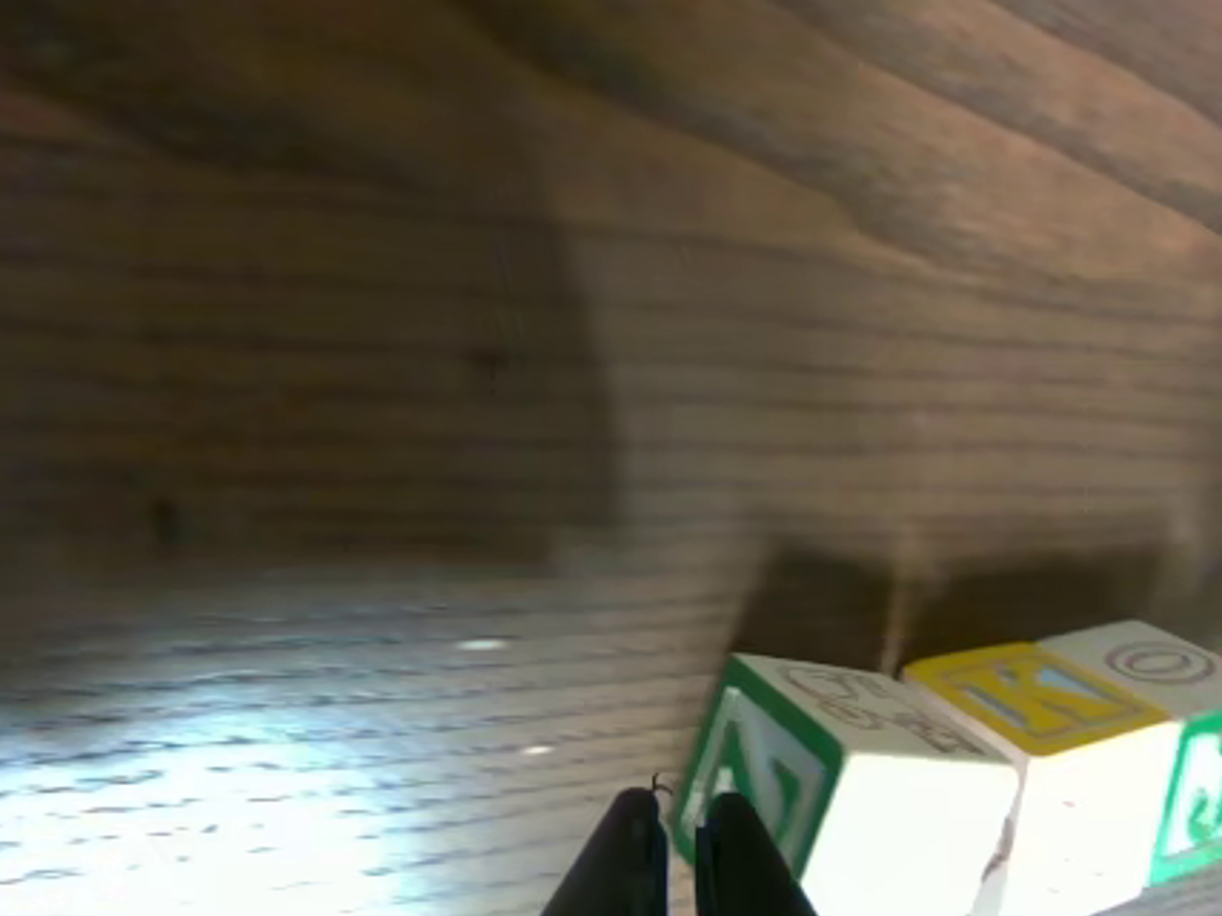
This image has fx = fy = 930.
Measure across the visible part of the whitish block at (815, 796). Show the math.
Actual span: about 4.1 cm
Opposite edges: (696, 749), (983, 864)
Span in pixels = sqrt((983 - 696)^2 + (864 - 749)^2) = 309 px
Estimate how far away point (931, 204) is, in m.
0.13
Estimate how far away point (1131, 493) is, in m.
0.16
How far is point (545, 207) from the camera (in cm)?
10.5
